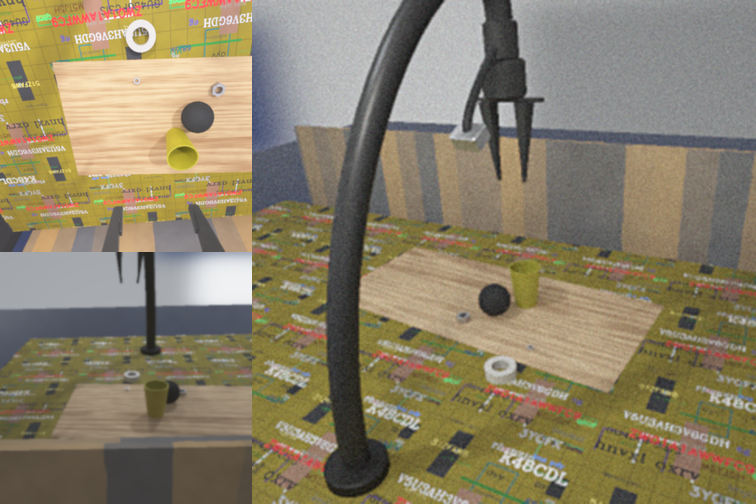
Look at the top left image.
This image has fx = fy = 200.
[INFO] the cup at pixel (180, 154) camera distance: 45 cm
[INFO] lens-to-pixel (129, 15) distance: 36 cm
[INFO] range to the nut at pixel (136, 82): 42 cm
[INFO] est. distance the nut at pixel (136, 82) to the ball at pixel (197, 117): 15 cm
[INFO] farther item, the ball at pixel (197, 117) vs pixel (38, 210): Pixel (38, 210)
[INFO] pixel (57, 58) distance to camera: 41 cm
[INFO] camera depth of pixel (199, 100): 43 cm
